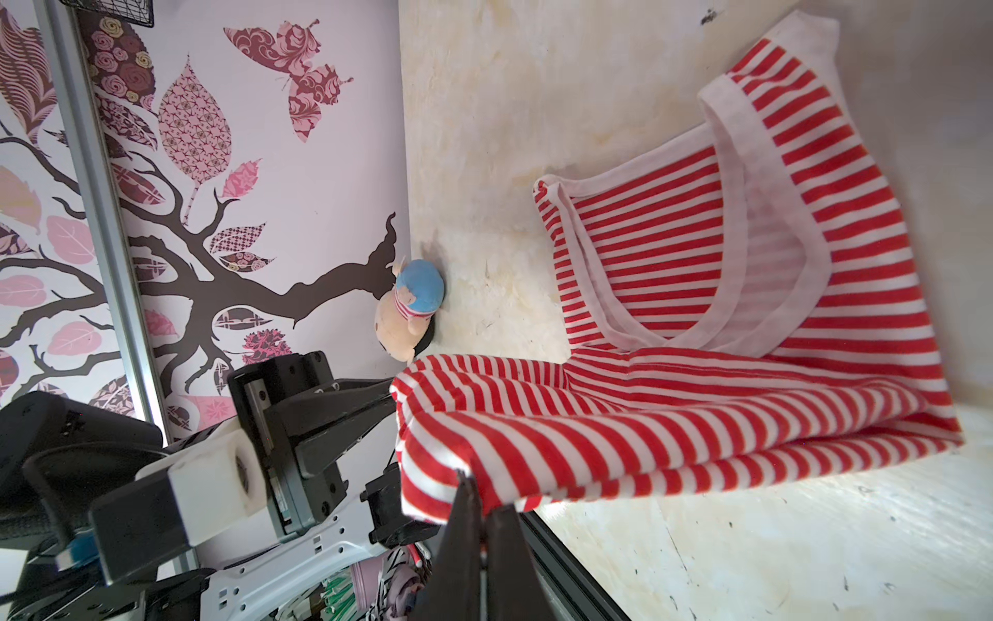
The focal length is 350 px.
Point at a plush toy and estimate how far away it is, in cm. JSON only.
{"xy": [405, 309], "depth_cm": 54.3}
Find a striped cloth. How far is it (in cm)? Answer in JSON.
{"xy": [753, 367], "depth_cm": 18.0}
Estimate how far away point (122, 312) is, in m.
0.524
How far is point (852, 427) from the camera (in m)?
0.134
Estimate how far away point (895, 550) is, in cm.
15.5
